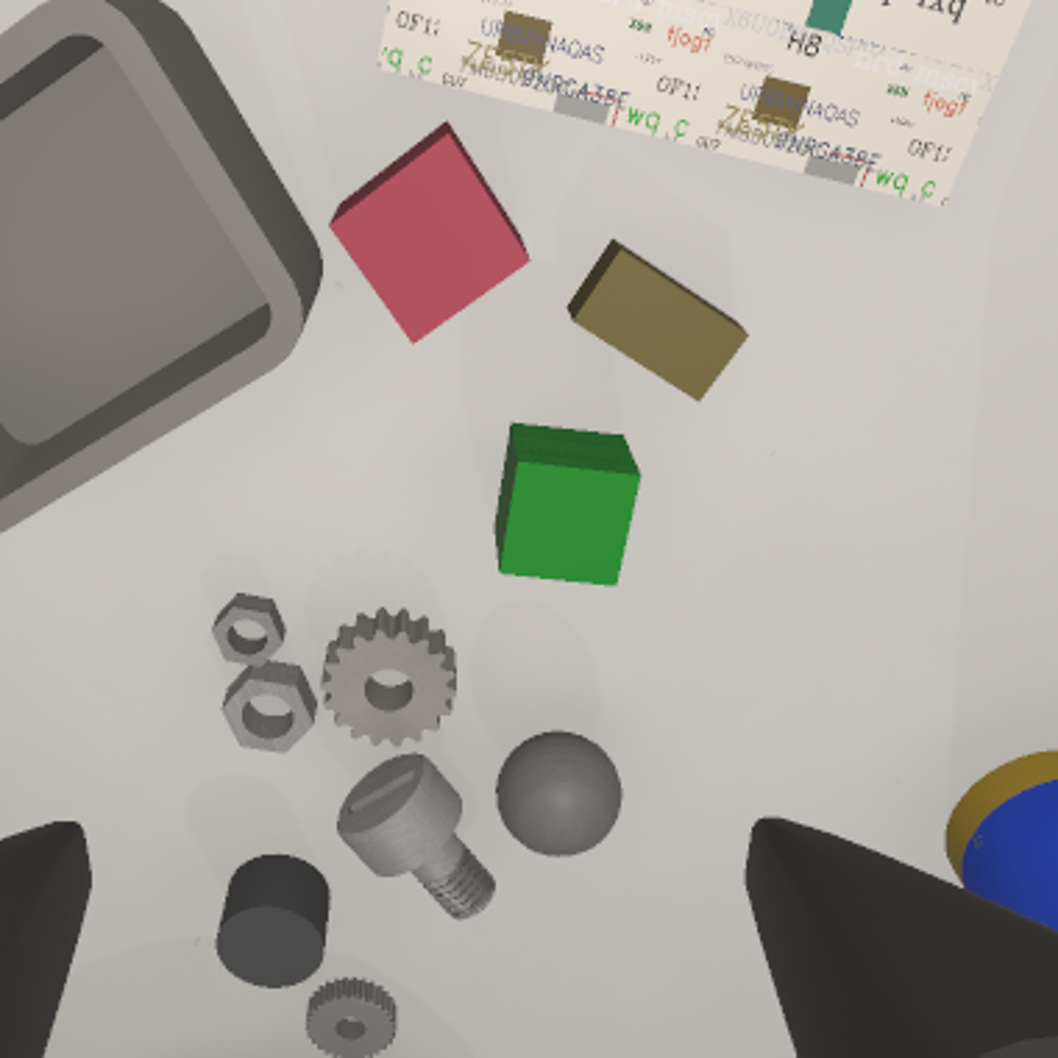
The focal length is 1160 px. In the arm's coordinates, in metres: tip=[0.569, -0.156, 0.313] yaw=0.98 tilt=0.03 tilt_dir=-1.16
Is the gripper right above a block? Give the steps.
Block: pixel (430, 235)
Spot straight below the gripper: (427, 335)
Gap right in the image ~ 0.001 m
Gap up in the image ~ 0.033 m
Image right, in the arm's axes = (cos(yaw), sin(yaw)) = (cos(0.98), sin(0.98)) = (0.557, 0.830)
Image up, in the arm's axes = (-sin(yaw), cos(yaw)) = (-0.830, 0.557)
Move = gap right * image right + gap up * image up = 0.001 * (0.557, 0.830) + 0.033 * (-0.830, 0.557) = (-0.027, 0.019) m
New position = tip + move = (0.569, -0.156) + (-0.027, 0.019) = (0.542, -0.137) m
Distance to move = sqrt((-0.027)**2 + 0.019**2) = 0.033 m
Lined up (within 0.02 m)? 0.033 >= 0.02, so no
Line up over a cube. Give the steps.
Cube: pixel (566, 505)
Spot straight below the gripper: (427, 335)
Gap right in the image ~ 0.038 m
Gap up in the image ~ -0.036 m
Image right, in the arm's axes = (cos(yaw), sin(yaw)) = (cos(0.98), sin(0.98)) = (0.557, 0.830)
Image up, in the arm's axes = (-sin(yaw), cos(yaw)) = (-0.830, 0.557)
Move = gap right * image right + gap up * image up = 0.038 * (0.557, 0.830) + (-0.036) * (-0.830, 0.557) = (0.051, 0.011) m
New position = tip + move = (0.569, -0.156) + (0.051, 0.011) = (0.620, -0.145) m
Distance to move = sqrt(0.051**2 + 0.011**2) = 0.052 m
Lined up to begin with (within 0.02 m)? 0.052 >= 0.02, so no
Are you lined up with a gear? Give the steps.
Gear: pixel (388, 703)
Spot straight below the gripper: (427, 335)
Gap right in the image ~ -0.012 m
Gap up in the image ~ -0.113 m
Image right, in the arm's axes = (cos(yaw), sin(yaw)) = (cos(0.98), sin(0.98)) = (0.557, 0.830)
Image up, in the arm's axes = (-sin(yaw), cos(yaw)) = (-0.830, 0.557)
Move = gap right * image right + gap up * image up = -0.012 * (0.557, 0.830) + (-0.113) * (-0.830, 0.557) = (0.087, -0.073) m
New position = tip + move = (0.569, -0.156) + (0.087, -0.073) = (0.656, -0.229) m
Distance to move = sqrt(0.087**2 + (-0.073)**2) = 0.114 m
Lined up (within 0.02 m)? 0.114 >= 0.02, so no
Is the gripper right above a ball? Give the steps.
Ball: pixel (558, 794)
Spot straight below the gripper: (427, 335)
Gap right in the image ~ 0.040 m
Gap up in the image ~ -0.130 m
Image right, in the arm's axes = (cos(yaw), sin(yaw)) = (cos(0.98), sin(0.98)) = (0.557, 0.830)
Image up, in the arm's axes = (-sin(yaw), cos(yaw)) = (-0.830, 0.557)
Move = gap right * image right + gap up * image up = 0.040 * (0.557, 0.830) + (-0.130) * (-0.830, 0.557) = (0.130, -0.039) m
New position = tip + move = (0.569, -0.156) + (0.130, -0.039) = (0.699, -0.195) m
Distance to move = sqrt(0.130**2 + (-0.039)**2) = 0.136 m
Lined up (within 0.02 m)? 0.136 >= 0.02, so no
